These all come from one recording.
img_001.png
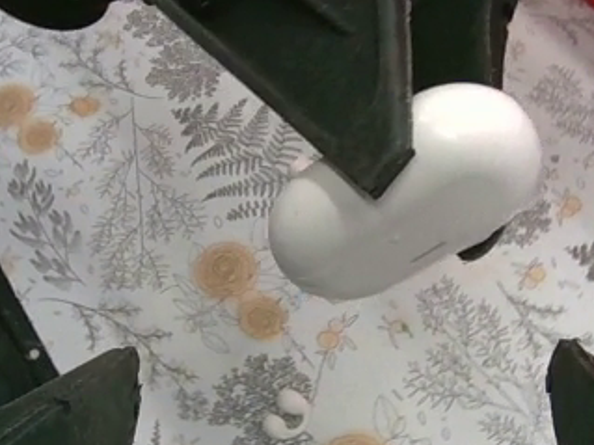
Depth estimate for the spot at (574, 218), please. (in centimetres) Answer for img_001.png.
46.0 cm
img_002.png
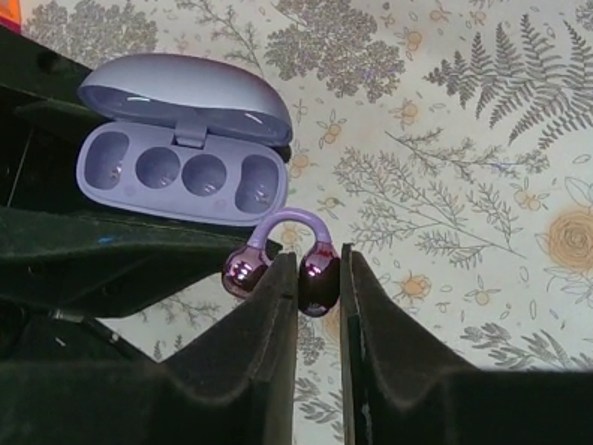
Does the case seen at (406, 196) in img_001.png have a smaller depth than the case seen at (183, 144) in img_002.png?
yes
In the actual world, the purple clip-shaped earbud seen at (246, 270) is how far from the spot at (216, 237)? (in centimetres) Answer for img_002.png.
3.6 cm
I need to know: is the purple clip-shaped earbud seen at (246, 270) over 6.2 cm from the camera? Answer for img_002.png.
yes
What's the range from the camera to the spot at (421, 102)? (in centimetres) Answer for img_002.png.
44.5 cm
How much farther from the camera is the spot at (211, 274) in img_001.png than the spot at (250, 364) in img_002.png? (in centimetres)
37.8 cm
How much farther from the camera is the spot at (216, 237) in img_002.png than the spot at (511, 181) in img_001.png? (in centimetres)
3.0 cm
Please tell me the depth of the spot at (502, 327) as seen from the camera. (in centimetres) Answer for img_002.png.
40.6 cm
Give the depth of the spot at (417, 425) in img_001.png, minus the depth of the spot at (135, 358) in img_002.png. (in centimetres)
-9.8 cm
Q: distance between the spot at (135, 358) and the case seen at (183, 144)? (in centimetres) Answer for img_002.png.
35.5 cm
